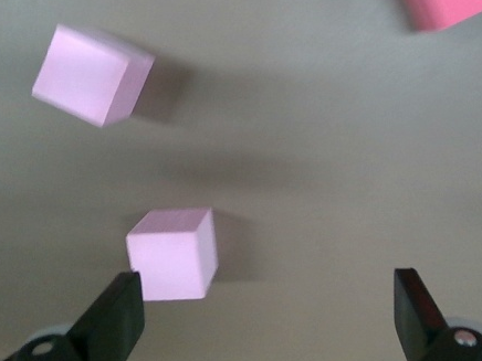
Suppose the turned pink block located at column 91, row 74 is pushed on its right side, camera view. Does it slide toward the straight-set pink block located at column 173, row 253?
No
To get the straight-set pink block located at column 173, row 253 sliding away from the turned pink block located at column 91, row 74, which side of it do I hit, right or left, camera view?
Left
